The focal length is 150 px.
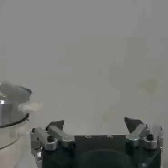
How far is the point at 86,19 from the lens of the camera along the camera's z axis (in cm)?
66.4

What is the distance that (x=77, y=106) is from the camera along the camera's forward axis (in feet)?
2.282

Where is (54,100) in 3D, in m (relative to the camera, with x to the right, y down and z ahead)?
(-0.142, 0.077, 0.712)

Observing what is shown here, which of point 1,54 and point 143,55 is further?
point 1,54

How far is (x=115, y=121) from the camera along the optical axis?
2.212 feet

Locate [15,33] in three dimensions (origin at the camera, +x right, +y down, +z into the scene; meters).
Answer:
(-0.328, -0.244, 0.723)

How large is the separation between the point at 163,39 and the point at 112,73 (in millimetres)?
261

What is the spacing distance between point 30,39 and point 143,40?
51.6 centimetres

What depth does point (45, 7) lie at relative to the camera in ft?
2.264

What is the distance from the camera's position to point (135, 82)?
65.4 cm

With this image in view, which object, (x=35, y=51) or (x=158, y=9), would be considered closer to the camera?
(x=158, y=9)

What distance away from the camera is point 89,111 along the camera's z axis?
689 millimetres

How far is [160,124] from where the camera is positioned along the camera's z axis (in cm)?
65.1

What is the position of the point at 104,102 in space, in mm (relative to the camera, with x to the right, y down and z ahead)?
(93, 86, 677)

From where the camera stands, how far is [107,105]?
67.6 cm

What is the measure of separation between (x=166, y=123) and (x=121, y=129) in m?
0.200

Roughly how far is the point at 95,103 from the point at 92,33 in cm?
31.6

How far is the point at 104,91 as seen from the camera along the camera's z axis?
67.5cm

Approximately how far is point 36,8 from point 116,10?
36.7 cm

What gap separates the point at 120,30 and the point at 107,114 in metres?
0.374
